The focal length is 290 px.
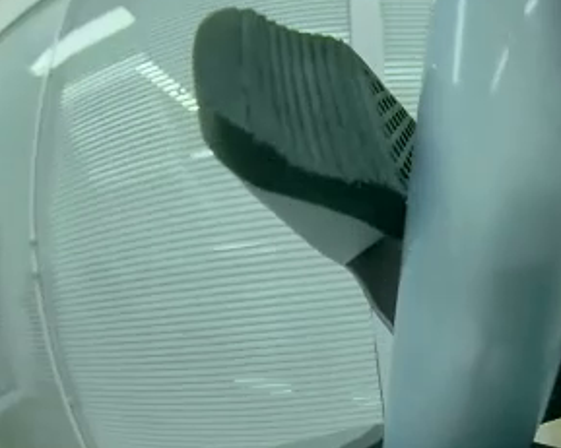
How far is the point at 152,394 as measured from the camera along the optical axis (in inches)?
37.85

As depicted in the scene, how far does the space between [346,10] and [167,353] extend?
1.20 m

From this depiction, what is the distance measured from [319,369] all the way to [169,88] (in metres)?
0.99

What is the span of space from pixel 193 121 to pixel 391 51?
2.028 feet

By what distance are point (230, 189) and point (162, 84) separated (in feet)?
1.50

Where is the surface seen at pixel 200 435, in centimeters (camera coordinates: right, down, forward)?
(-32.5, 68.4, 89.8)

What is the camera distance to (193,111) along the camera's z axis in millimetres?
964

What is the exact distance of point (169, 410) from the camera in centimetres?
93.6

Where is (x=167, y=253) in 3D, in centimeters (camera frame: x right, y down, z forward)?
(-34.8, 8.1, 95.6)

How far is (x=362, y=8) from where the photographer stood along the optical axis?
82.2cm

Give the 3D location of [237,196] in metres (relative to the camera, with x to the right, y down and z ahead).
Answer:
(-0.121, -0.077, 0.894)

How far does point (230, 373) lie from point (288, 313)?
276mm

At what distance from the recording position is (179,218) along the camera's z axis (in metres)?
0.95

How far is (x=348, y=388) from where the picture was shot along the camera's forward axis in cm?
75.6

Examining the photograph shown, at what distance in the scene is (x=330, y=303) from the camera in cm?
79.0

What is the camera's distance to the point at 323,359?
784 millimetres

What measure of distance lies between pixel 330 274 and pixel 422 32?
77.3 centimetres

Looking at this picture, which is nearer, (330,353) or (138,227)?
(330,353)

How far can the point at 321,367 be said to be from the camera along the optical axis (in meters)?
0.79
